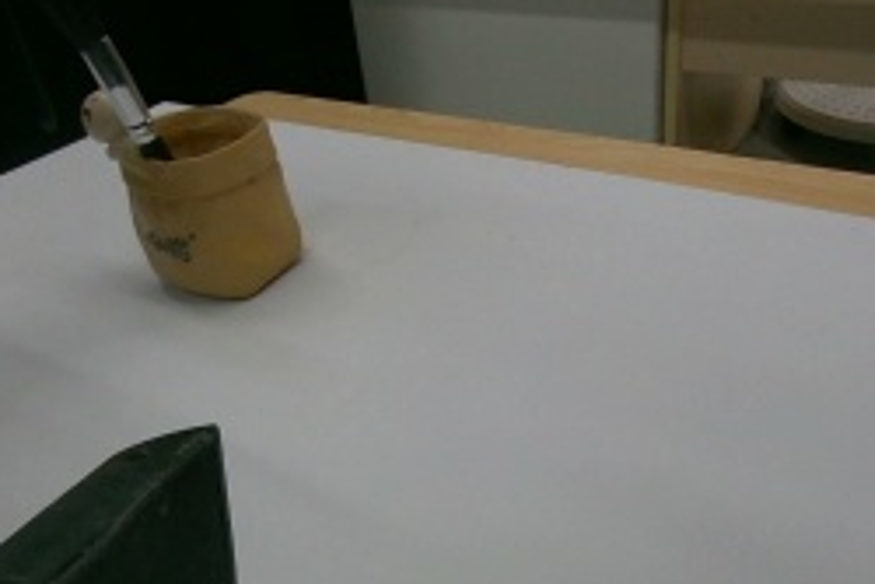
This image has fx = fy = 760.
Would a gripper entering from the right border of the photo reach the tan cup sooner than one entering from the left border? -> no
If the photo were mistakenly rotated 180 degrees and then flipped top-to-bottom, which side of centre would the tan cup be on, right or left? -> right
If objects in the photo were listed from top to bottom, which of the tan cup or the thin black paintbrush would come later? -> the tan cup
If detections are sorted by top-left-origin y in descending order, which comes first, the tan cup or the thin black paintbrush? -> the tan cup
